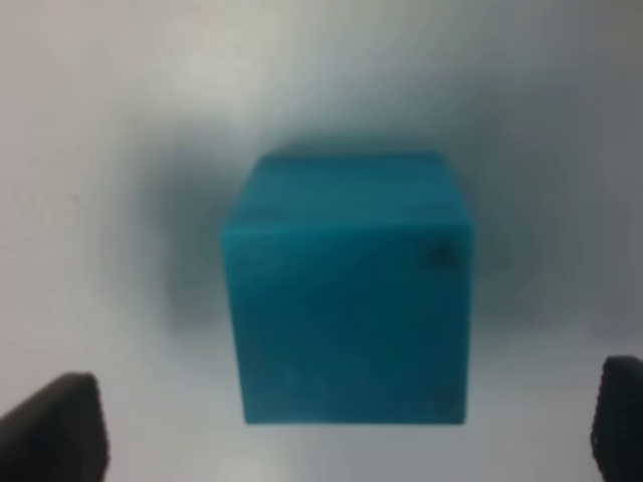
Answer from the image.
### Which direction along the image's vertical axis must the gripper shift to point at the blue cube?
Up

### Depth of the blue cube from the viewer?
0.097 metres

